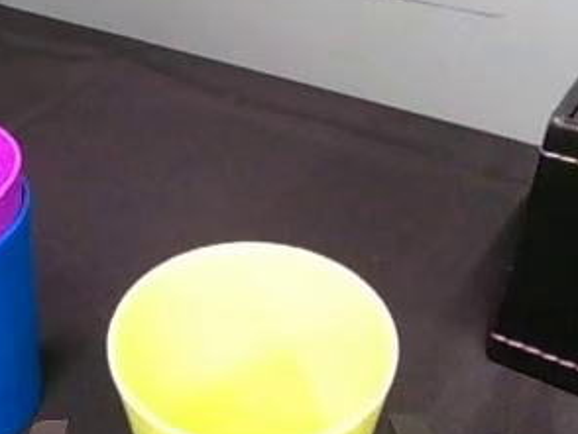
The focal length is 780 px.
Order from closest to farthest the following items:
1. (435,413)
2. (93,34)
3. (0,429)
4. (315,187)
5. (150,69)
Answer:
(0,429) → (435,413) → (315,187) → (150,69) → (93,34)

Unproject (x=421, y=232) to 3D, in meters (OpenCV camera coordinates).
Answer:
(0.054, 0.006, 0.337)

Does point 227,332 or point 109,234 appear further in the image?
point 109,234

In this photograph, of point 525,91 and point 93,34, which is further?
point 525,91

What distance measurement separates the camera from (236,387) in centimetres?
21.4

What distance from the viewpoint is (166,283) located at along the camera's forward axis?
188mm

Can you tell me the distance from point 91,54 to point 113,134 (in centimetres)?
10.0

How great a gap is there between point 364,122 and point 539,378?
6.88 inches

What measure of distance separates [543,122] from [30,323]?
0.53m

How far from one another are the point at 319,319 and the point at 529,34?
49.8 centimetres

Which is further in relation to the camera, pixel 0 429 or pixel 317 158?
pixel 317 158

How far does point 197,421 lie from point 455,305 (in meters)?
0.13

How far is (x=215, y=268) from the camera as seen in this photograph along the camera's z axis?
0.641ft

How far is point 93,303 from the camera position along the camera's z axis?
29.3 centimetres

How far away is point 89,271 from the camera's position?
308 millimetres

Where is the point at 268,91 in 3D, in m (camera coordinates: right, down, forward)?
(-0.012, -0.070, 0.433)

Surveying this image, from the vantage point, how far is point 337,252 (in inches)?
12.80

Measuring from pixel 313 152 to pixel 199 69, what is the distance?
0.11 metres

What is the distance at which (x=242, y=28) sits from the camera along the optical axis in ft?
2.52

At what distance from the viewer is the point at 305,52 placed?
0.74m

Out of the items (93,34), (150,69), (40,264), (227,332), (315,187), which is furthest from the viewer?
(93,34)

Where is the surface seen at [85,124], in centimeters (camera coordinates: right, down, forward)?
(-10.8, -4.9, 40.0)

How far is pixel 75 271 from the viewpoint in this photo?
0.31m
